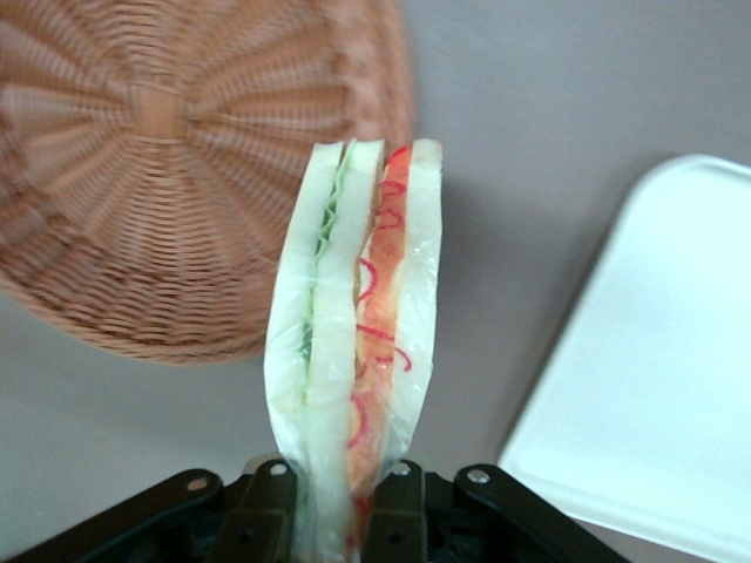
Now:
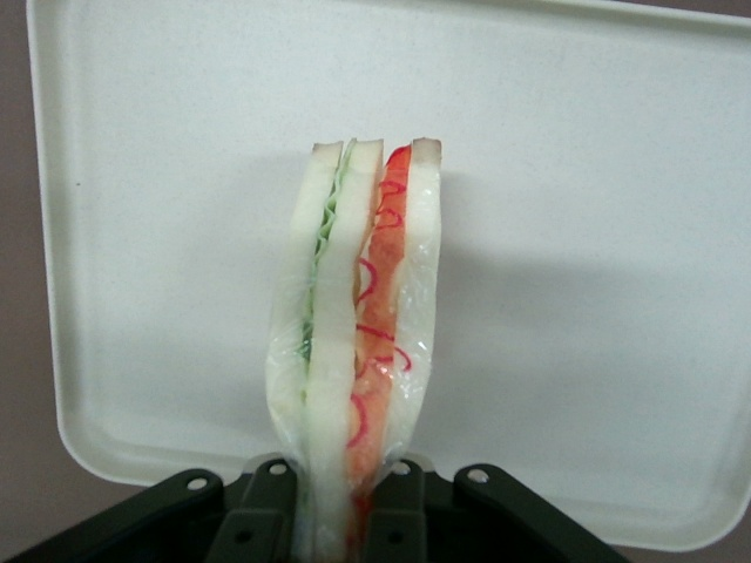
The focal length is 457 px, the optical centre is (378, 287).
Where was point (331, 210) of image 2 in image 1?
moved
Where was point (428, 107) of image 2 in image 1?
out of view
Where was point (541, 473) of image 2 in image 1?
out of view
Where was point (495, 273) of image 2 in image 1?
out of view
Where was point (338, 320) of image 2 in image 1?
moved
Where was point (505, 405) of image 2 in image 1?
out of view
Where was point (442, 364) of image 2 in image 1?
out of view
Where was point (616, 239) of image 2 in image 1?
out of view
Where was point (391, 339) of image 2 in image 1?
moved
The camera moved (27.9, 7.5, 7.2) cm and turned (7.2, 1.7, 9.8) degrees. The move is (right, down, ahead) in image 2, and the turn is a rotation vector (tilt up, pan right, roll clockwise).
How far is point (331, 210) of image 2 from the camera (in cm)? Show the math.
In image 1: it moved, so can't triangulate
Depth ≈ 15.1 cm
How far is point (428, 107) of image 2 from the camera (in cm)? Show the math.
In image 1: out of view, so can't triangulate
Depth ≈ 20.8 cm
